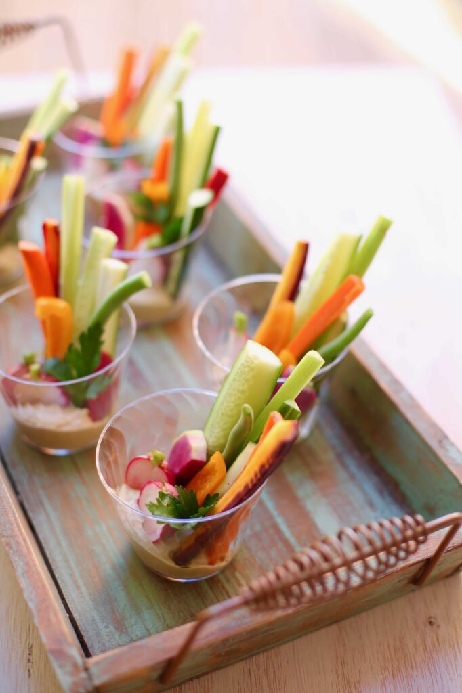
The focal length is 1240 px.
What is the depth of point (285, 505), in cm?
61.5
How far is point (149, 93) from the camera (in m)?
0.808
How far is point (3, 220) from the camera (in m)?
0.711
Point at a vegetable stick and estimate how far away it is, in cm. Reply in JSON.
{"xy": [242, 486], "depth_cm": 52.4}
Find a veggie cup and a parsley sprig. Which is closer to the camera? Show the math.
Veggie cup: pixel (148, 525), depth ≈ 54.9 cm
Parsley sprig: pixel (81, 367), depth ≈ 62.0 cm
Compare the depths: 54.9 < 62.0
Closer: veggie cup
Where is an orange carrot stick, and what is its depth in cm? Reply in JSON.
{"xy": [325, 315], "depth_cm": 60.7}
